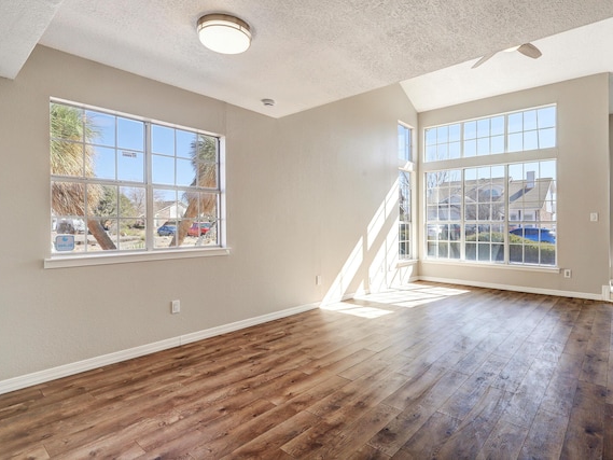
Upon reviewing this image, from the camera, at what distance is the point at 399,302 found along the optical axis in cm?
524

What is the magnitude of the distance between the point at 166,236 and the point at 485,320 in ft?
13.0

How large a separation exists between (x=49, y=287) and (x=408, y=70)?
341cm

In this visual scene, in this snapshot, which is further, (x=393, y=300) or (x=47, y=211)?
(x=393, y=300)

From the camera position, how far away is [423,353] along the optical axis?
3135 mm

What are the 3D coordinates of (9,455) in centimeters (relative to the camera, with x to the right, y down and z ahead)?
(-160, 121, 186)

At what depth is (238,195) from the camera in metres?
3.94

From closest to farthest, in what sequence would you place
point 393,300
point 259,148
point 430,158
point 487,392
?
point 487,392
point 259,148
point 393,300
point 430,158

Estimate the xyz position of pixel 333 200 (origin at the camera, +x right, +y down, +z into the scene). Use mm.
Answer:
(435, -460, 5236)

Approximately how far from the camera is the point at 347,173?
551 cm

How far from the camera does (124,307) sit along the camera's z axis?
10.2 feet

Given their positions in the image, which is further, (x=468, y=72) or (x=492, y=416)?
(x=468, y=72)

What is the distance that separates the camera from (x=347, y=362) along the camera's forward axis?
2.98m

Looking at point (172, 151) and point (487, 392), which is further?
point (172, 151)

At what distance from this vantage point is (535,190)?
5.83 m

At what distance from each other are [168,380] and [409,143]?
6.49m

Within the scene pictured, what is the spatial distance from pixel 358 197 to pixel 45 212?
422 centimetres

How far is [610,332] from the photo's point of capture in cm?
368

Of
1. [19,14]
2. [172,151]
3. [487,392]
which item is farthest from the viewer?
[172,151]

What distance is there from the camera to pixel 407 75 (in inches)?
112

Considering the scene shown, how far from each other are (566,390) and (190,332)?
11.0ft

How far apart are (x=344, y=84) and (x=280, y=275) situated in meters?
2.50

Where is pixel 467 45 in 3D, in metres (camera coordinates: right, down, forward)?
(1.15, -1.32, 2.33)
